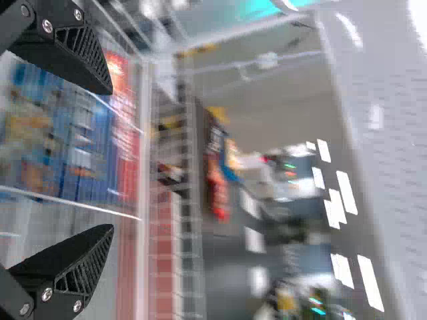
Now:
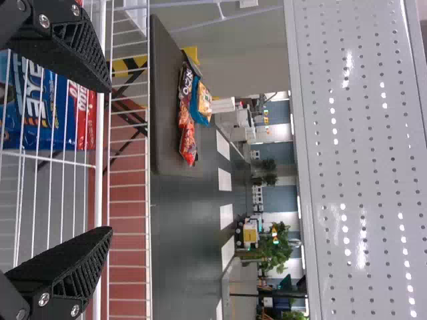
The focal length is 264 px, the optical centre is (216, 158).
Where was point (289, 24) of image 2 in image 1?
[332, 61]
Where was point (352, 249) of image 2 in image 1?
out of view
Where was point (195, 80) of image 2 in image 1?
[221, 136]
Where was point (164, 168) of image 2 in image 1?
[197, 225]
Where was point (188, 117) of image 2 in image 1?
[216, 171]
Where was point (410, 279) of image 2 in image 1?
out of view
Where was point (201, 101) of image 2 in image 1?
[229, 156]
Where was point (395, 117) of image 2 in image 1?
out of view
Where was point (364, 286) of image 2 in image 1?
out of view
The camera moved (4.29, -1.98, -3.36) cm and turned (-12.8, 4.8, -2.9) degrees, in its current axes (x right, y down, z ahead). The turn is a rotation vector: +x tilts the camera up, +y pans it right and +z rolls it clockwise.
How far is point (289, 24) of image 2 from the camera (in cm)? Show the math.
Same point in image 1: (332, 61)
Lens distortion: small
With the camera's turn undone = (332, 61) rotated by (12.8, -4.8, 2.9) degrees = (324, -2)
Parallax in x = 324 - 289 = 35 px
Pixels from centre = 324 - 216 = 108 px
Depth = (focal length · move right - pixels from centre · move ahead) / parallax = (264 · 4.29 - 108 · (-3.36)) / 35 = (1132.56 - (-362.88)) / 35 = 1495.44 / 35 = 42.7 cm
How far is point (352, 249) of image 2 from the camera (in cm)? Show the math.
Same point in image 1: out of view, so can't triangulate
Estimated depth ≈ 36.5 cm
